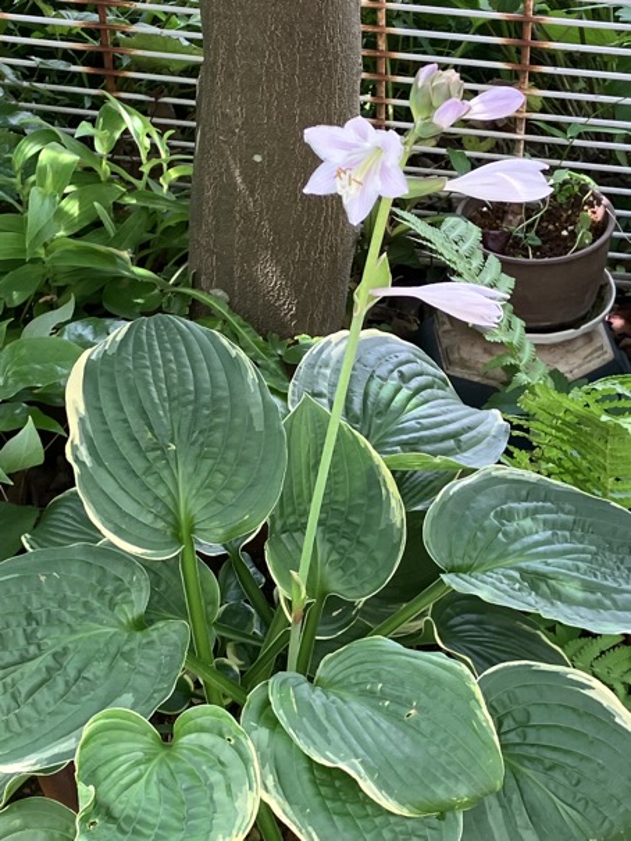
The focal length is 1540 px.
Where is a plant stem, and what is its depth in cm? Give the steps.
Position in the image: (335, 424)
Edge pixels: (289, 666), (385, 199)
Size in the image = sqrt((385 - 289)^2 + (666 - 199)^2) = 477 px
Real size ≈ 25.3 cm
Depth = focal length * real size / size in the image = 1540 * 25.3 / 477 = 81.7 cm
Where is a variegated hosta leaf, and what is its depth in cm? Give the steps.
Position in the image: (174, 438)
Edge pixels: (127, 327), (216, 541)
Size in the image = sqrt((216 - 127)^2 + (541 - 327)^2) = 232 px
Real size ≈ 14.0 cm
Depth = focal length * real size / size in the image = 1540 * 14.0 / 232 = 92.9 cm
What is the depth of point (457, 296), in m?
0.764
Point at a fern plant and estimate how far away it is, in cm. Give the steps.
Position in the image: (482, 274)
Edge pixels: (405, 211), (541, 381)
Size in the image = sqrt((541 - 405)^2 + (381 - 211)^2) = 218 px
Real size ≈ 16.7 cm
Depth = focal length * real size / size in the image = 1540 * 16.7 / 218 = 118.0 cm
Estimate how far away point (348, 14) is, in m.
1.126
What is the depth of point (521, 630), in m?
0.984
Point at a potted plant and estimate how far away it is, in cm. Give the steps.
Position in the image: (551, 249)
Edge pixels: (555, 173), (562, 327)
Size in the image = sqrt((562 - 555)^2 + (327 - 173)^2) = 154 px
Real size ≈ 14.4 cm
Depth = focal length * real size / size in the image = 1540 * 14.4 / 154 = 144.0 cm
